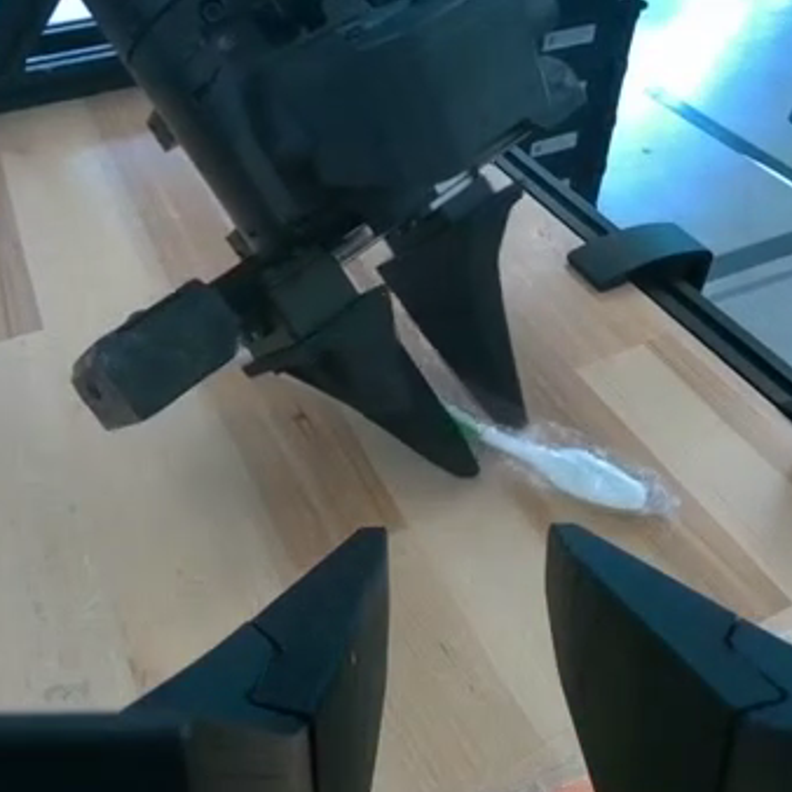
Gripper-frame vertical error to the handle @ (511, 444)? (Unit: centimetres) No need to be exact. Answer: Down: 4 centimetres.
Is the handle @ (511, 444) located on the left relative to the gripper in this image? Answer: No.
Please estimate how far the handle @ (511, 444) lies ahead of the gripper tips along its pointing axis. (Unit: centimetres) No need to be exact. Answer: ~15 centimetres.
